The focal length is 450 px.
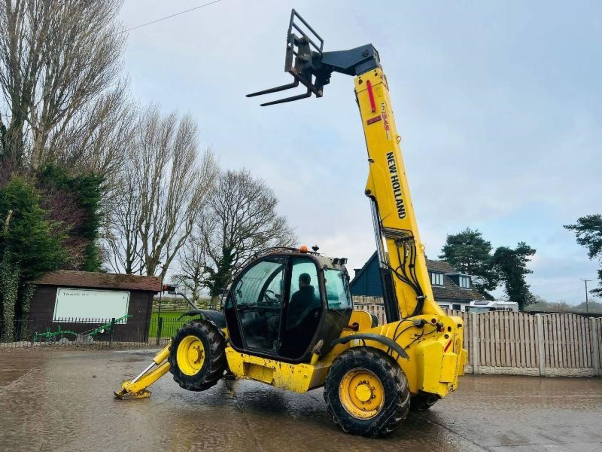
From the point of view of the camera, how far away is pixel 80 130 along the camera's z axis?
75.1 feet

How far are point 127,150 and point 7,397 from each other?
22965mm

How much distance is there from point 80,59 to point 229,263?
54.1 ft

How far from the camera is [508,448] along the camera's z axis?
15.5 feet

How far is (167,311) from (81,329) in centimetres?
2525

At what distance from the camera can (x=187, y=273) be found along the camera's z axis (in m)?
33.2

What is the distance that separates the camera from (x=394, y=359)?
5141 millimetres

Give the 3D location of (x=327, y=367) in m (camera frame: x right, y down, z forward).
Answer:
(0.34, 1.82, 5.77)

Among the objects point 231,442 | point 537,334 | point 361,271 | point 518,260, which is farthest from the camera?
point 518,260

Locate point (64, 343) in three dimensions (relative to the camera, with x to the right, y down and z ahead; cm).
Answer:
(-805, 398, 1518)

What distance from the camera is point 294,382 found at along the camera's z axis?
5.52 metres

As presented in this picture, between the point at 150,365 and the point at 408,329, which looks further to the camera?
the point at 150,365

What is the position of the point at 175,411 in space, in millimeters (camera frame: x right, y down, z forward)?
(-1655, 2441, 5883)

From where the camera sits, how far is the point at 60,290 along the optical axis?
1636cm

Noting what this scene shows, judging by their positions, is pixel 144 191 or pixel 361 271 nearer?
pixel 144 191

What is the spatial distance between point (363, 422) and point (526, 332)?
24.8ft

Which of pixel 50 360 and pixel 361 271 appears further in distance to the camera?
pixel 361 271

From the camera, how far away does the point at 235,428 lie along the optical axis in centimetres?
518

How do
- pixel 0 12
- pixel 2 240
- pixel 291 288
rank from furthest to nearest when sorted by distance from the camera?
pixel 0 12 → pixel 2 240 → pixel 291 288

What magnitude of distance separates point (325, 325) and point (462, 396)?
3.84 m

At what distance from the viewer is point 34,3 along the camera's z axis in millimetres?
20109

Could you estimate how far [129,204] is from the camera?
29172 mm

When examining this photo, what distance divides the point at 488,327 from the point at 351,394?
22.9ft
